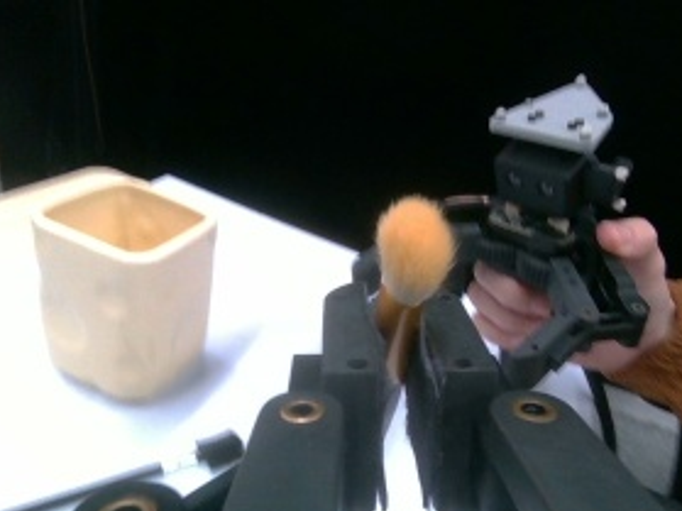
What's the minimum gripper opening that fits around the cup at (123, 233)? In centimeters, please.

approx. 9.5 cm

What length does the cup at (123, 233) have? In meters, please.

approx. 0.136 m

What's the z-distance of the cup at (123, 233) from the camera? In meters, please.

approx. 0.354 m

